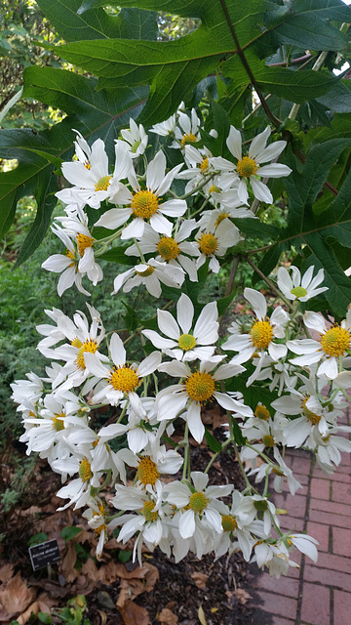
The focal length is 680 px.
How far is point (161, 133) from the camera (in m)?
0.60
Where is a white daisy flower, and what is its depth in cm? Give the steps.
Position in the image: (196, 394)
Edge pixels: (156, 402), (243, 370)
Span in the image = sqrt((243 - 156)^2 + (402 - 370)^2) = 93 px
Physical span ≈ 6.5 cm
Distance = focal length * physical span / span in the image = 680 * 6.5 / 93 = 47.5 cm
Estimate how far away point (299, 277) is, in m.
0.51
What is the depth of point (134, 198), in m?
0.47
